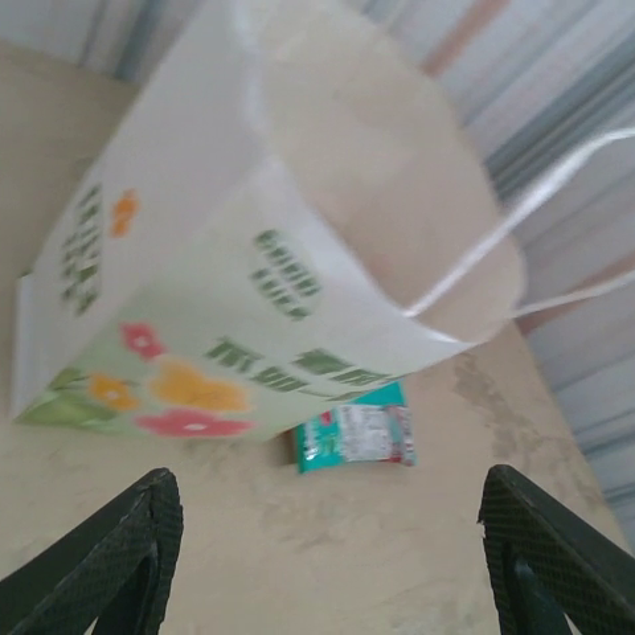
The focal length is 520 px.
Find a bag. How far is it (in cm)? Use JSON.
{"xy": [290, 191], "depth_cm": 17.0}
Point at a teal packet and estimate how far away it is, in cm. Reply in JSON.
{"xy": [369, 429], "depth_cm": 46.1}
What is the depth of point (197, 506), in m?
0.365
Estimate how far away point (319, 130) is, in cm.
35.6
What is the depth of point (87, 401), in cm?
28.3
